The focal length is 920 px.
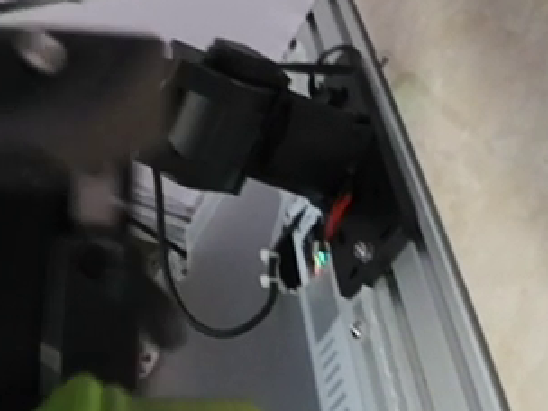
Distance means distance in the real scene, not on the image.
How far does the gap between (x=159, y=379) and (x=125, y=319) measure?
0.664 metres

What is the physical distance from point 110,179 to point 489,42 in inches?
14.21

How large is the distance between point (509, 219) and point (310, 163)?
0.162m

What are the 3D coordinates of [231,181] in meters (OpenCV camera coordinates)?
(-0.025, -0.014, 0.545)

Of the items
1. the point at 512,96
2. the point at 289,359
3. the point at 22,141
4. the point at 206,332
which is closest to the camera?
the point at 22,141

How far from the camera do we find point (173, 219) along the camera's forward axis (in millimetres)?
888

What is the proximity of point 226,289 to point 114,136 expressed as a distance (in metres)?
0.622

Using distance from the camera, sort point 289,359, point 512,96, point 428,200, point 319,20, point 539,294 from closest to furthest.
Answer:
point 539,294, point 512,96, point 428,200, point 289,359, point 319,20

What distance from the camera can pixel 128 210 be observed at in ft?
0.651

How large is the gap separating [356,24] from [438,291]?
0.892 feet

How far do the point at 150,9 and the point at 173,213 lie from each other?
208 millimetres

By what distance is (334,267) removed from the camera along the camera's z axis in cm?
57.0

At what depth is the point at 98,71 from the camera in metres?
0.158

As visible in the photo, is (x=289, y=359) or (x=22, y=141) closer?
(x=22, y=141)

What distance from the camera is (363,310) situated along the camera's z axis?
538 millimetres

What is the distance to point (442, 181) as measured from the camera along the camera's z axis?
1.676ft

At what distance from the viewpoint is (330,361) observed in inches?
21.79

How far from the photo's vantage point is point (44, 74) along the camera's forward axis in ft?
0.526

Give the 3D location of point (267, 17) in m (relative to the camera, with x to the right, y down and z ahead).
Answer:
(-0.005, -0.163, 0.791)

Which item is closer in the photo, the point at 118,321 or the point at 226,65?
the point at 118,321

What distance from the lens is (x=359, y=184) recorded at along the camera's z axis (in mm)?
576

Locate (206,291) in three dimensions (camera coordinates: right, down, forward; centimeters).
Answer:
(-5.8, 7.3, 78.4)

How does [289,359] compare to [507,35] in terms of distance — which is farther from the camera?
[289,359]
